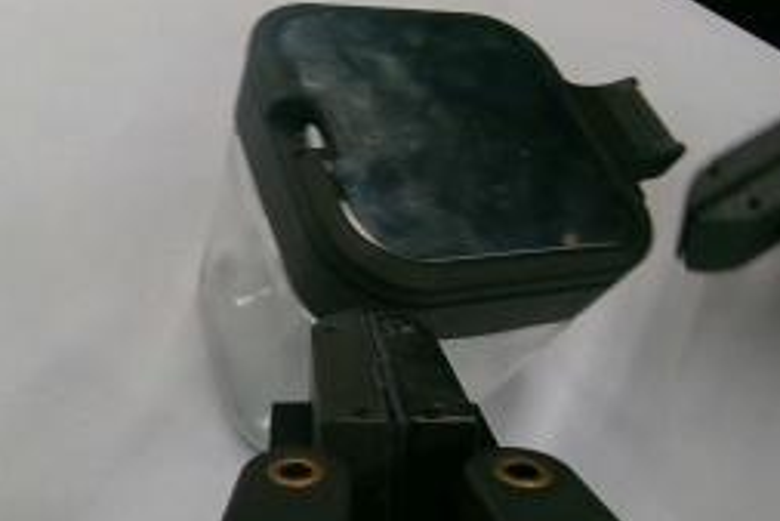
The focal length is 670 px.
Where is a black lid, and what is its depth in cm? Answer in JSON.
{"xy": [445, 164], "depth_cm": 12.8}
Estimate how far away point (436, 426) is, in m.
0.08
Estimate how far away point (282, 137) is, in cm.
12.5
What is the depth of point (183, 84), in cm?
24.5
